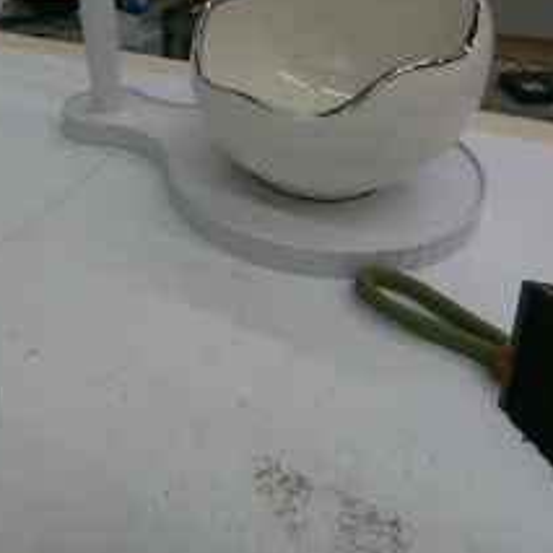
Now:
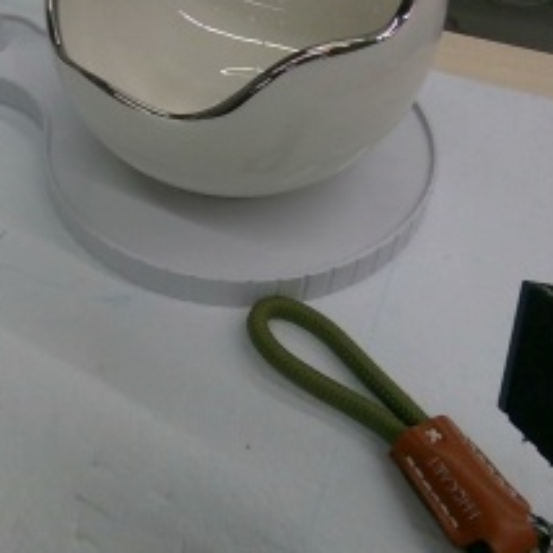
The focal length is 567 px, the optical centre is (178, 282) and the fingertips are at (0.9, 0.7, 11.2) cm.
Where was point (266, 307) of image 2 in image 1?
[368, 274]
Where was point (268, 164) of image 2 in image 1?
[363, 161]
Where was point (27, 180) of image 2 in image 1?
[151, 197]
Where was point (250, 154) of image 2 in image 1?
[351, 152]
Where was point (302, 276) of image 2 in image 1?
[396, 249]
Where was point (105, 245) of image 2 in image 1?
[233, 230]
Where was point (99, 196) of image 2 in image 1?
[220, 199]
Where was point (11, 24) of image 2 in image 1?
[124, 94]
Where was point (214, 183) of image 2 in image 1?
[320, 177]
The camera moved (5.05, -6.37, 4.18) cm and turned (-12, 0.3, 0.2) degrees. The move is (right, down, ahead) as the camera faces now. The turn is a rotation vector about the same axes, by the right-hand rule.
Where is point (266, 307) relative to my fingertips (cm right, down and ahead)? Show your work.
Same point in image 1: (368, 274)
Lens distortion: small
Corrected for the turn = (368, 274) rotated by (12, -0.3, -0.2) degrees = (369, 153)
Shift in y = 153 - 307 = -154 px
Pixels from centre = 153 - 282 = -129 px
Depth = (focal length * move down - pixels from centre * move ahead) / shift = (567 * (-6.37) - (-129) * 4.18) / (-154) = (-3611.79 - (-539.22)) / (-154) = -3072.57 / (-154) = 20.0 cm
Right of the camera = (x - centre x) * depth / focal length = (266 - 178) * 20.0 / 567 = 3.1 cm
Down from the camera = (y - centre y) * depth / focal length = (307 - 282) * 20.0 / 567 = 0.9 cm
From the fingertips = (right, down, depth) - fingertips = (3.1, 0.9, 20.0) - (0.9, 0.7, 11.2) = (2.2, 0.2, 8.8) cm
Between the fingers? no
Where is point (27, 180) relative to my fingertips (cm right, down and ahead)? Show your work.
Same point in image 1: (151, 197)
Lens distortion: small
Corrected for the turn = (151, 197) rotated by (12, -0.3, -0.2) degrees = (146, 70)
Shift in x = 146 - 27 = 119 px
Pixels from centre = 146 - 178 = -32 px
Depth = (focal length * move right - pixels from centre * move ahead) / shift = (567 * 5.05 - (-32) * 4.18) / 119 = (2863.35 - (-133.76)) / 119 = 2997.11 / 119 = 25.2 cm
Right of the camera = (x - centre x) * depth / focal length = (27 - 178) * 25.2 / 567 = -6.7 cm
Down from the camera = (y - centre y) * depth / focal length = (180 - 282) * 25.2 / 567 = -4.5 cm
From the fingertips = (right, down, depth) - fingertips = (-6.7, -4.5, 25.2) - (0.9, 0.7, 11.2) = (-7.6, -5.2, 14.0) cm
Between the fingers? no
